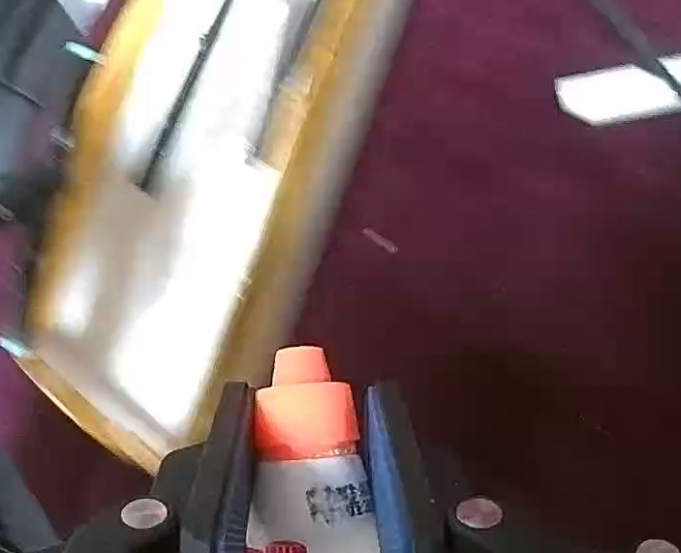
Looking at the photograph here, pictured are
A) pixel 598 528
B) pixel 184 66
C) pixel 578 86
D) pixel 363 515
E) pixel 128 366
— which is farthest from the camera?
pixel 184 66

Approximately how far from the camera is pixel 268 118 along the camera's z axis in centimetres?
30.0

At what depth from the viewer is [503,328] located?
8.48 inches

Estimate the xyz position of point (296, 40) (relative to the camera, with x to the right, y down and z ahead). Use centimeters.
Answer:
(-2.2, -12.6, 30.1)

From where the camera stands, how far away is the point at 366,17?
0.25 meters

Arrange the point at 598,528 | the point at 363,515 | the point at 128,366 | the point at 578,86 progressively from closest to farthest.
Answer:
the point at 363,515, the point at 598,528, the point at 578,86, the point at 128,366

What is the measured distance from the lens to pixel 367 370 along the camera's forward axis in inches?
9.52

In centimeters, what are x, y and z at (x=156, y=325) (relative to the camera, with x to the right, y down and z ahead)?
(-9.9, 2.7, 31.3)

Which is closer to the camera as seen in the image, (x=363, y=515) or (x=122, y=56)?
(x=363, y=515)

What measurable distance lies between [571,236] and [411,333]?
0.07 metres

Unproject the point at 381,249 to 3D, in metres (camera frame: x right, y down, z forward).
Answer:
(0.017, -0.012, 0.255)

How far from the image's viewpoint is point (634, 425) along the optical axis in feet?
0.58

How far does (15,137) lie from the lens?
109.7 cm

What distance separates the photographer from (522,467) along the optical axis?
19.6 centimetres

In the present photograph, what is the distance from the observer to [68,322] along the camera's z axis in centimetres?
35.8

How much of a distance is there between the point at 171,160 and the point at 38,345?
15.0 cm

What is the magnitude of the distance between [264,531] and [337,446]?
2.1cm

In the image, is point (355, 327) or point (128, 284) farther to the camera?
point (128, 284)

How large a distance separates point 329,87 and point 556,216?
0.351 feet

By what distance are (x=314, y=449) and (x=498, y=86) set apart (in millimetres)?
193

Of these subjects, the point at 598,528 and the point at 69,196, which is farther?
the point at 69,196

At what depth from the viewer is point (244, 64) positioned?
32.1 centimetres

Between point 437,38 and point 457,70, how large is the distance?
0.080 ft
